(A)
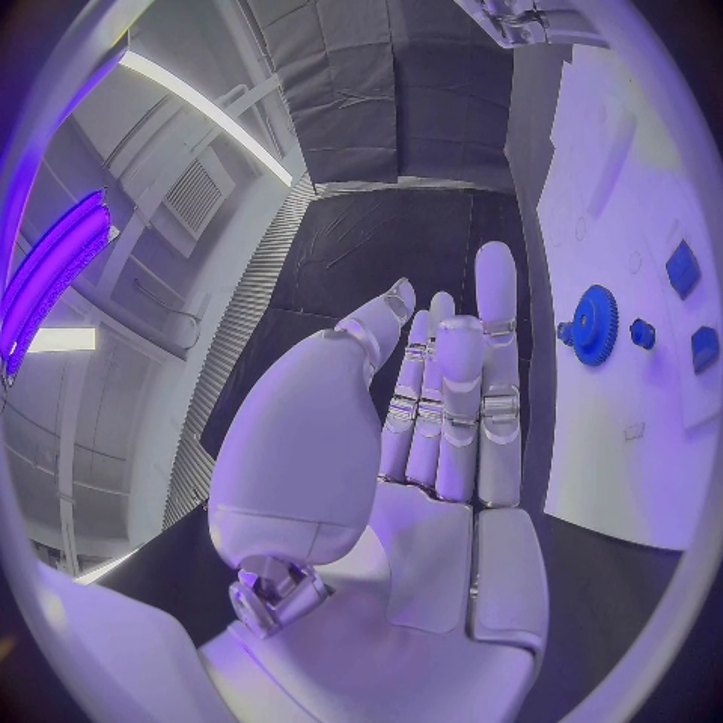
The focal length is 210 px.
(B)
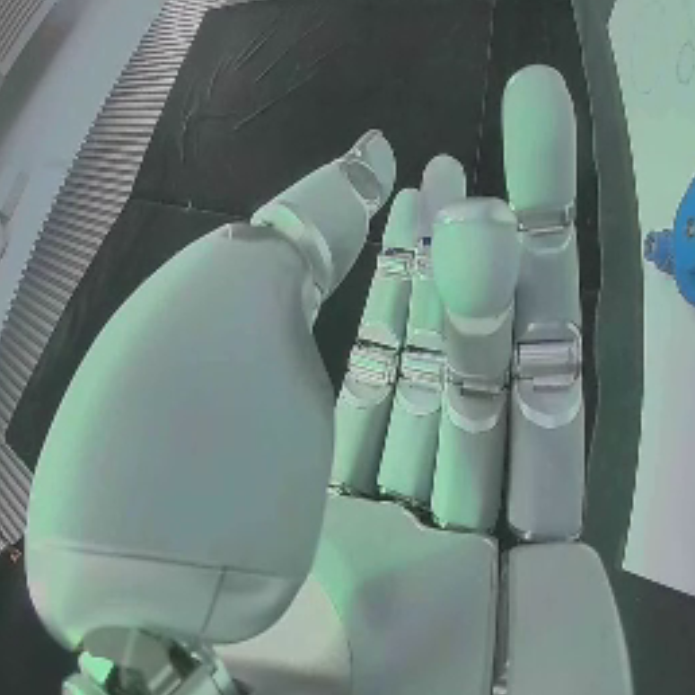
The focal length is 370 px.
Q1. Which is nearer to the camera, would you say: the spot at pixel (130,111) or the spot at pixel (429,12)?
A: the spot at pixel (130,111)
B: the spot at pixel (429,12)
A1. B

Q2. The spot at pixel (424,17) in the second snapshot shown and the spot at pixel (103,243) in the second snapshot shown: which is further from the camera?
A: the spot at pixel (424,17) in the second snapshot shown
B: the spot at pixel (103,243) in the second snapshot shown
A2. B

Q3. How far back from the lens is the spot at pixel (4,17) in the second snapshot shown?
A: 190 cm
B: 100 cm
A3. B

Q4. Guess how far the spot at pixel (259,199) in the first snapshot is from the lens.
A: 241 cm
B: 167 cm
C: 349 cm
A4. B

